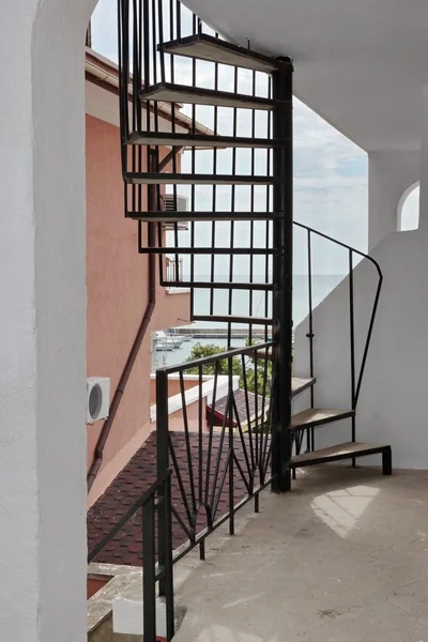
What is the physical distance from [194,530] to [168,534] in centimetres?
40

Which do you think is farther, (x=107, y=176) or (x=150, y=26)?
(x=107, y=176)

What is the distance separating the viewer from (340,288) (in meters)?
4.85

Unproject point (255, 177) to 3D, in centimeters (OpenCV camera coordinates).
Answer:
(23, -79, 397)

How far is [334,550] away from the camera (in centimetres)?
320

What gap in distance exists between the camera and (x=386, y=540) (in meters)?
3.32

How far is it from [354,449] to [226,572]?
5.70 feet

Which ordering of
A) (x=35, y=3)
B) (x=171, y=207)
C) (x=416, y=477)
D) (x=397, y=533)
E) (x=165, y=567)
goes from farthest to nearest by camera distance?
(x=171, y=207) → (x=416, y=477) → (x=397, y=533) → (x=165, y=567) → (x=35, y=3)

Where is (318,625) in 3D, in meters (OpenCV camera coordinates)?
(0.36, 1.05, 2.49)

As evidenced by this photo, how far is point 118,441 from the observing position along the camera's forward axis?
7105 millimetres

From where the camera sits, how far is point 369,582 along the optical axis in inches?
112

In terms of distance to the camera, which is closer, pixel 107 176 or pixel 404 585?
pixel 404 585

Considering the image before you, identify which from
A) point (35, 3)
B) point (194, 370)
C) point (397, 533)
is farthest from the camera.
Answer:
point (194, 370)

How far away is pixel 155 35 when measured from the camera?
3822mm

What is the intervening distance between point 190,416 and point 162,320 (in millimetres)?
3008

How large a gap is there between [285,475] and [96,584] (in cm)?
134

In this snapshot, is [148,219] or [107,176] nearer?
[148,219]

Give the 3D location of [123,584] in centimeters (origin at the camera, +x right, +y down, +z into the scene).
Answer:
(-46, 133, 365)

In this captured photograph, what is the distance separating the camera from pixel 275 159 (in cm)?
405

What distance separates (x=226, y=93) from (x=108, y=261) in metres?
3.18

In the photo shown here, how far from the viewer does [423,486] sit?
423 cm

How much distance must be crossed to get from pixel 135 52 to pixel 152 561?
2488 millimetres

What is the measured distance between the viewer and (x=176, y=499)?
537 cm
